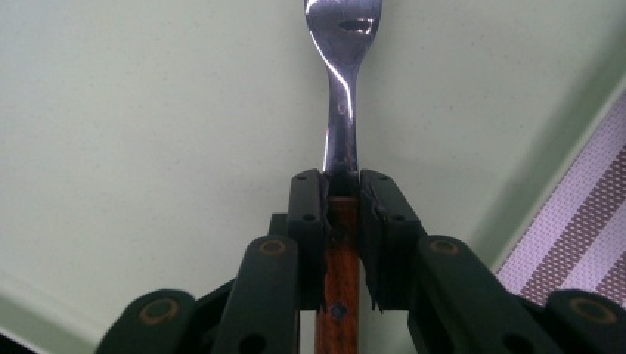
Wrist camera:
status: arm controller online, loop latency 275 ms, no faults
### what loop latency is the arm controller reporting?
the loop latency is 275 ms.

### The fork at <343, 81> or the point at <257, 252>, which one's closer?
point at <257, 252>

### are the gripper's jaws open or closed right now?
closed on an object

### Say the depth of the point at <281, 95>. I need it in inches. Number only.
5.0

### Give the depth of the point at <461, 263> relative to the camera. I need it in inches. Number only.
2.6

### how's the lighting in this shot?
a bit dim but clear enough

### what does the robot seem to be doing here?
picking up or placing a utensil

